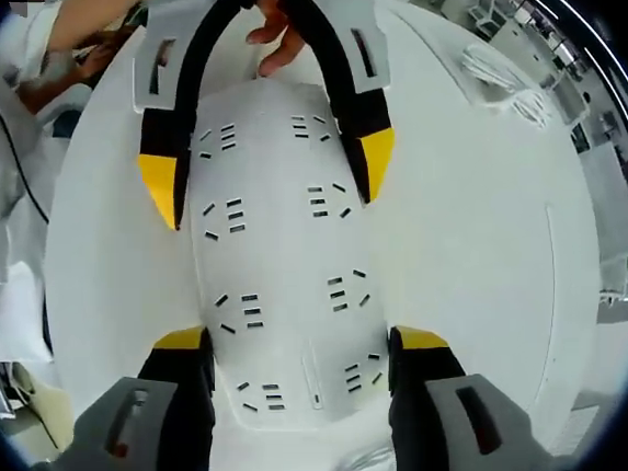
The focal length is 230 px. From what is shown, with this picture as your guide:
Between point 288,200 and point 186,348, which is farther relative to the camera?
point 288,200

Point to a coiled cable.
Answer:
[499,75]

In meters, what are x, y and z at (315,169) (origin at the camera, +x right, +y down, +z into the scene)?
(0.001, -0.034, 0.117)

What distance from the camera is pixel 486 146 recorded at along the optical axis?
0.18 metres

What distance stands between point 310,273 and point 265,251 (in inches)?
0.90

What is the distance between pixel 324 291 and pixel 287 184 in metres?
0.05

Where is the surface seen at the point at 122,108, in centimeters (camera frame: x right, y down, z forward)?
(-17.0, -11.3, 13.0)

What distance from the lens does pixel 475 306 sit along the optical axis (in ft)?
0.49

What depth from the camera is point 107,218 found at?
0.12m

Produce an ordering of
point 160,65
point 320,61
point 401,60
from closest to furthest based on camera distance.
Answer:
point 160,65, point 320,61, point 401,60

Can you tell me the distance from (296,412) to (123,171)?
0.19 m

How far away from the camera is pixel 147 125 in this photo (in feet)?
0.24

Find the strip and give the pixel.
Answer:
[277, 255]

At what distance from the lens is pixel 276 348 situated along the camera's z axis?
3.78 inches

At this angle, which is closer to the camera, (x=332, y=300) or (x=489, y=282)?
(x=332, y=300)

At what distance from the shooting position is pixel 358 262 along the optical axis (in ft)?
0.37

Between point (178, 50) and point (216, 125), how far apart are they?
0.183 ft

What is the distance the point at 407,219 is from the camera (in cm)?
15.0

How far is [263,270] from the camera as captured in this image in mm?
102
